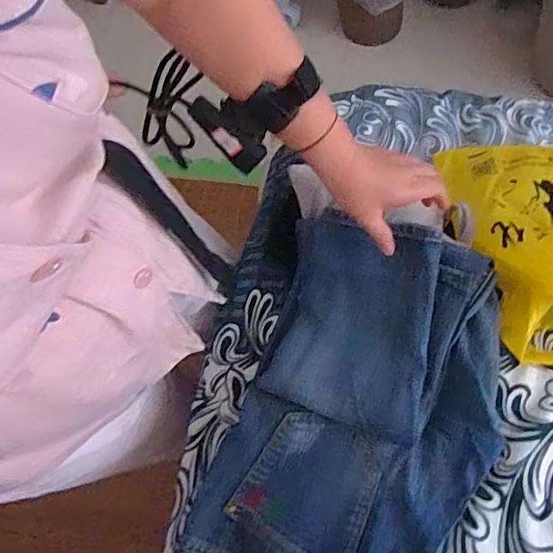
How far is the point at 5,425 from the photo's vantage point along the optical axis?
1.150 ft

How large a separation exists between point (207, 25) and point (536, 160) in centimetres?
43.7

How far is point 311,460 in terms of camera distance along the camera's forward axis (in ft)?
1.774

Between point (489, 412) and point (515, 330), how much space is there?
0.097m

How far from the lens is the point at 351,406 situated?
1.751ft

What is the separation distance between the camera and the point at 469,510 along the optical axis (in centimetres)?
48.7

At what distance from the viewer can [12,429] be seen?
360 millimetres

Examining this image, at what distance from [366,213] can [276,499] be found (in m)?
0.306

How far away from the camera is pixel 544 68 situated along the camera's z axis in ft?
4.595

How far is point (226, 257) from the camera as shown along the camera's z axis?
27.51 inches

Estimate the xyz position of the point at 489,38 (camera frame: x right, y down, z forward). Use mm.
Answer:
(687, -769, 1465)

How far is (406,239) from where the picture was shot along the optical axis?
0.519 meters

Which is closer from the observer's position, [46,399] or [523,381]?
[46,399]

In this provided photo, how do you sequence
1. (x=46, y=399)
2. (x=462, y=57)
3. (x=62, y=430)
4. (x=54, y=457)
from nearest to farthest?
(x=46, y=399) < (x=62, y=430) < (x=54, y=457) < (x=462, y=57)

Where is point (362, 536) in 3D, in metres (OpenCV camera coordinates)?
(0.089, 0.250, 0.504)

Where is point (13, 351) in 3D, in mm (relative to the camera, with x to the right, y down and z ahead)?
(-117, 33, 266)

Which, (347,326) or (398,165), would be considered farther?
(347,326)

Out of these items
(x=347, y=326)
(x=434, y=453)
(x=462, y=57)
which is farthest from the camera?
(x=462, y=57)

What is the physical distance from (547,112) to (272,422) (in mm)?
575

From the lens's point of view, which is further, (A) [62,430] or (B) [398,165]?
(B) [398,165]

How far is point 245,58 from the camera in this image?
0.355 meters

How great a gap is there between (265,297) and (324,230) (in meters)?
0.132
